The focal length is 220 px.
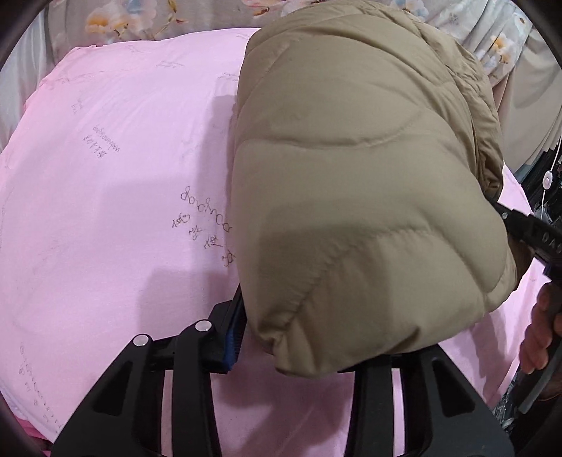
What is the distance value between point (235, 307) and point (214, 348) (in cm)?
2.3

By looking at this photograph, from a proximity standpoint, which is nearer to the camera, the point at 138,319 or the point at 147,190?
the point at 138,319

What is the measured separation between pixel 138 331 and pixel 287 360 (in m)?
0.101

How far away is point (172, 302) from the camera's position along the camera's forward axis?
0.116 meters

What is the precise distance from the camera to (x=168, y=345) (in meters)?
0.070

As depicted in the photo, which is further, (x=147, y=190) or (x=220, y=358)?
(x=147, y=190)

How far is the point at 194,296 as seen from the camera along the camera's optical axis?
0.120 m

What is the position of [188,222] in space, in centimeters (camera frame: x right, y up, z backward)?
(-6.7, 0.4, -14.5)

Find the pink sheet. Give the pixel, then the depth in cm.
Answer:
(116, 197), 14.6 cm

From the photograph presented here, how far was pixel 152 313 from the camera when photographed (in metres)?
0.109

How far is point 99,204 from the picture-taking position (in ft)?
0.458

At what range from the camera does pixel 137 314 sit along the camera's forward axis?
106mm

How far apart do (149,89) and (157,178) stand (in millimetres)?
240

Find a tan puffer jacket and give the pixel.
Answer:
(358, 183)

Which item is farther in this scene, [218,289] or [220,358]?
[218,289]

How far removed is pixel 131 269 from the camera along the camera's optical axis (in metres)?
0.120

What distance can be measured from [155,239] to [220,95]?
22.4cm

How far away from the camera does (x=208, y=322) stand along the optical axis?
77mm

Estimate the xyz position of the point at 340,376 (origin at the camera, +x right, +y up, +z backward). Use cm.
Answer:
(3.6, -8.9, -10.4)
